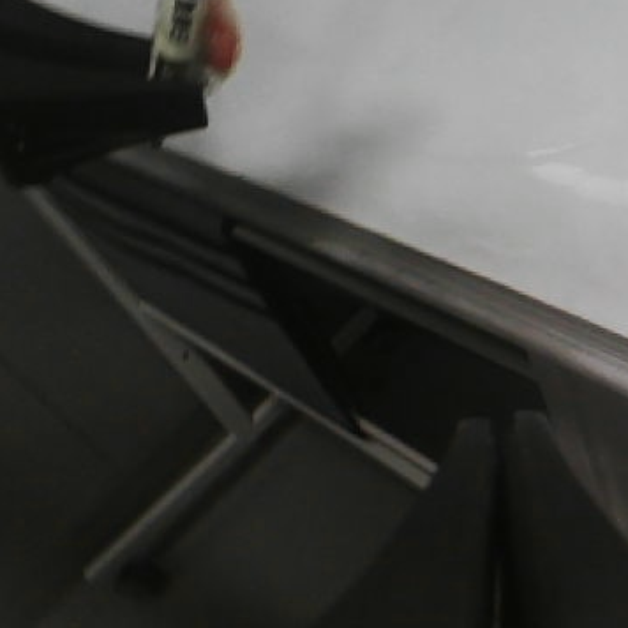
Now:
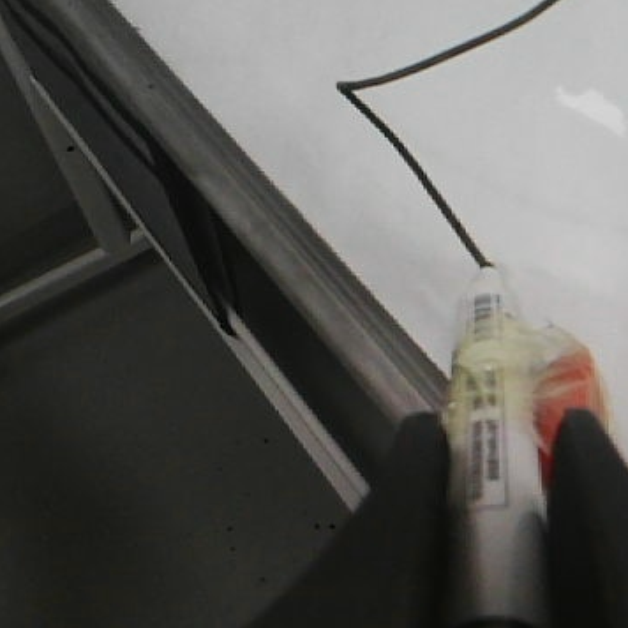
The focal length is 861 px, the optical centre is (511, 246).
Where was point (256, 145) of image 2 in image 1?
[342, 218]
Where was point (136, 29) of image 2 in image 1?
[242, 180]
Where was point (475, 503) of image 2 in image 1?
moved
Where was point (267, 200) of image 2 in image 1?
[359, 249]
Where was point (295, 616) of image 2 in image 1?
on the gripper
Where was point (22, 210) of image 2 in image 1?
[159, 422]
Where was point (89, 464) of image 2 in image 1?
out of view
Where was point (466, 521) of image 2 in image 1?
on the gripper
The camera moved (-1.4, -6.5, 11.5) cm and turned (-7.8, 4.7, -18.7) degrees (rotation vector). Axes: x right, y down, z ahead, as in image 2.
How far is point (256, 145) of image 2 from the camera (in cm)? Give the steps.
Same point in image 1: (342, 218)
Lens distortion: small
With the camera's turn undone = (342, 218) rotated by (7.8, -4.7, 18.7) degrees = (303, 33)
Disparity in y = 33 - 145 = -112 px
Pixels from centre = 33 - 246 = -213 px
Depth = (focal length × move down - pixels from centre × move ahead) / disparity = (861 × (-6.5) - (-213) × 11.5) / (-112) = (-5596.5 - (-2449.5)) / (-112) = -3147 / (-112) = 28.1 cm
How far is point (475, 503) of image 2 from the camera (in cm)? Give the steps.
Same point in image 1: it moved, so can't triangulate
Depth ≈ 9.1 cm
